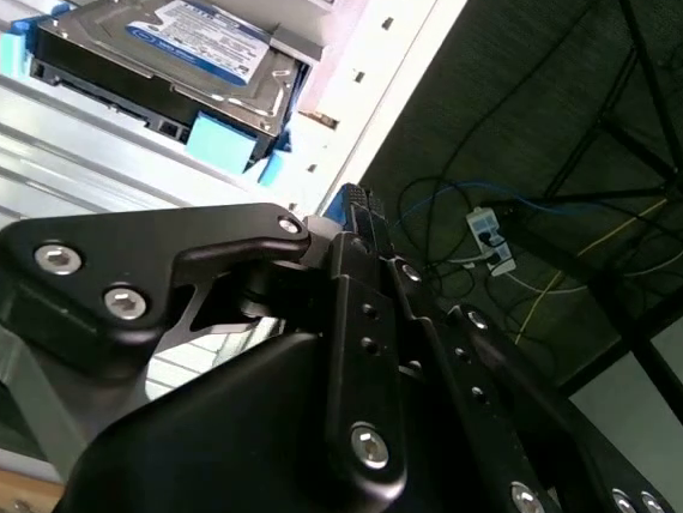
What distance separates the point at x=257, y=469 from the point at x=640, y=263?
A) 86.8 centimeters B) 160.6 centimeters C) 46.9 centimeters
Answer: B
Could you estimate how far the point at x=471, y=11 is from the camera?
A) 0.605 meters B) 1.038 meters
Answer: B
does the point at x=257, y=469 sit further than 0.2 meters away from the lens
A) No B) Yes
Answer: A
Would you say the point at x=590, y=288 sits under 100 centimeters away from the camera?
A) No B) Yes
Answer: A
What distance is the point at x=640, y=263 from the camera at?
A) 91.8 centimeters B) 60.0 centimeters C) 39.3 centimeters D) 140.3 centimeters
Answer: D
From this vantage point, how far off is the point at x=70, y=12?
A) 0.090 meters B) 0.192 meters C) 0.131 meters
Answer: B
